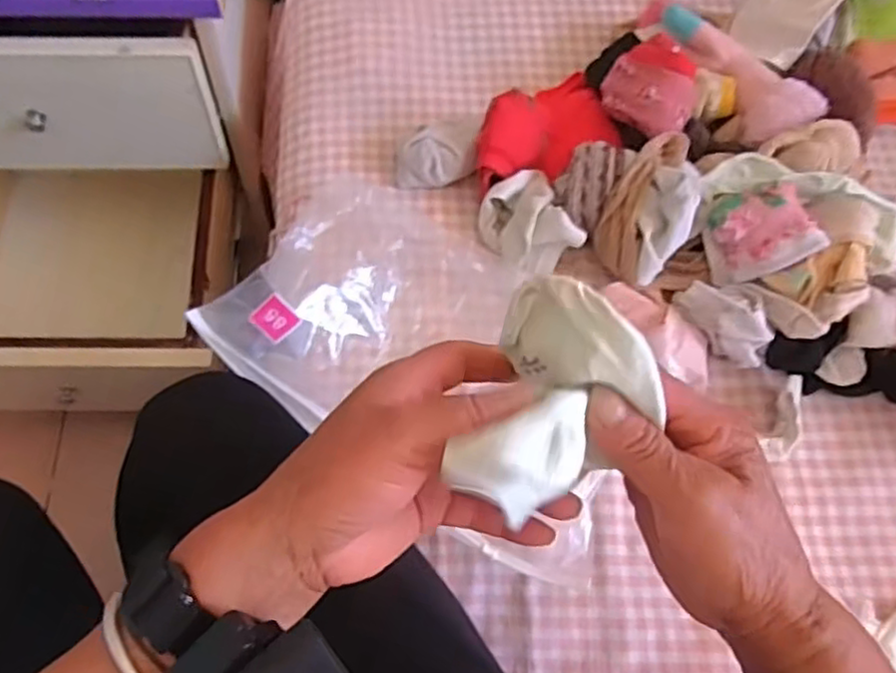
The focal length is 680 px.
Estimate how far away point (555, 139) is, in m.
0.591
